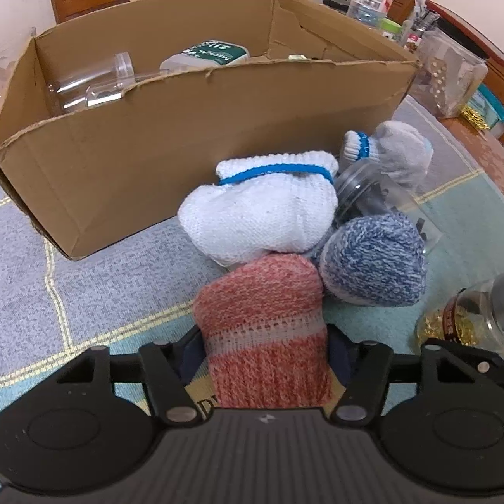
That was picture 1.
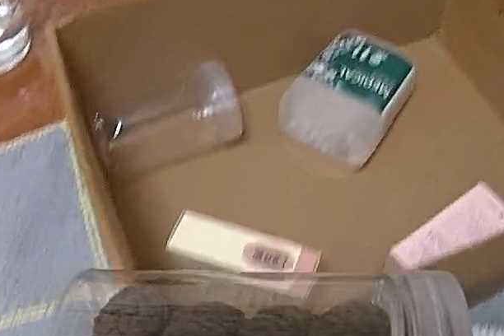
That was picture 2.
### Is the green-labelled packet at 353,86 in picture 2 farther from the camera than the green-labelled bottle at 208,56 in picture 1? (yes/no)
Yes

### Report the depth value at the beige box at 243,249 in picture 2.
31.3 centimeters

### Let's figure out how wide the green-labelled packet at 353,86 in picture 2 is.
6.6 centimeters

